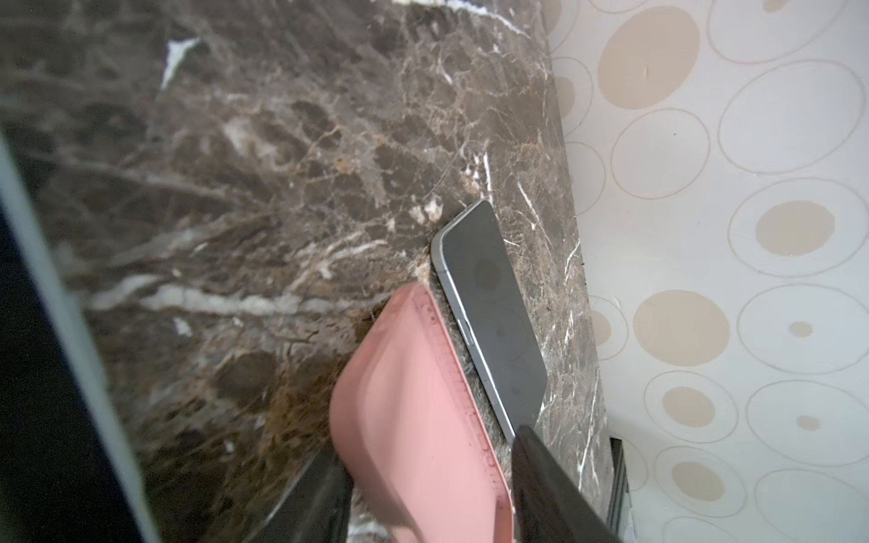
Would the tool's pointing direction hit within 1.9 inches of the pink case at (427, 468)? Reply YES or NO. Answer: YES
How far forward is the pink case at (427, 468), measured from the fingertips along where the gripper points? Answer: 1.4 centimetres
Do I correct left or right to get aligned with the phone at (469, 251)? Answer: right
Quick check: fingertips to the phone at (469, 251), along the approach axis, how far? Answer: 9.6 centimetres
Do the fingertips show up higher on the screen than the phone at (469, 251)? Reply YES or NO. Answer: NO
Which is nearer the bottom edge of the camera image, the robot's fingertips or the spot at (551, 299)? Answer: the robot's fingertips
